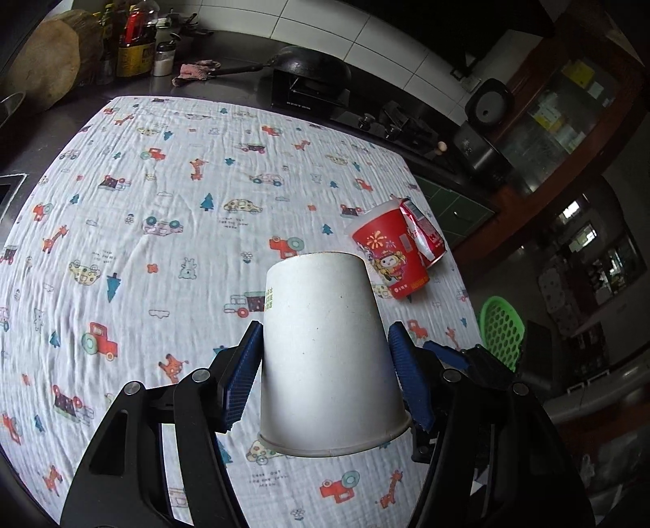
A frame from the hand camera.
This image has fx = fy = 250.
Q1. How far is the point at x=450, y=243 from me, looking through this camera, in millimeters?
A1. 1209 mm.

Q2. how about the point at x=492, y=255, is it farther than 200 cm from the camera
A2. No.

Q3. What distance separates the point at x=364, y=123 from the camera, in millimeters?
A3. 708 mm.

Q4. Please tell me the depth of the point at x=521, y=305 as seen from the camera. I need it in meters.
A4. 2.237 m.

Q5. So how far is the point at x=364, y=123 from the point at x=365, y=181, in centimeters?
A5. 36.3 cm.

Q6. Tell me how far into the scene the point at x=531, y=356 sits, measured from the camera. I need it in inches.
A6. 5.4 in.

